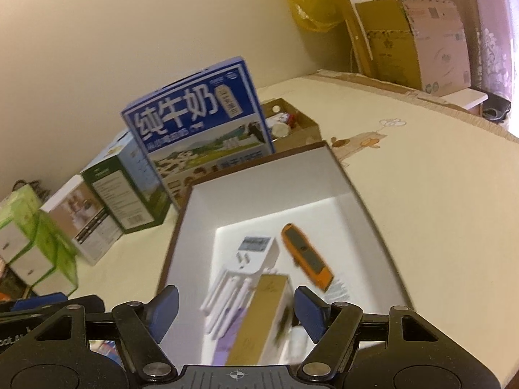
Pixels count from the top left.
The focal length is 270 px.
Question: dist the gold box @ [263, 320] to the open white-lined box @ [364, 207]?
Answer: About 0.168 m.

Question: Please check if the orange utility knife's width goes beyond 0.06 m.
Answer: No.

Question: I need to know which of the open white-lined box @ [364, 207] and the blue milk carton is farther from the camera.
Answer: The blue milk carton.

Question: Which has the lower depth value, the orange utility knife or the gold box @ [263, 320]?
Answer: The gold box.

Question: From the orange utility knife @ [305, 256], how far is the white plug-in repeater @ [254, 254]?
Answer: About 0.076 m.

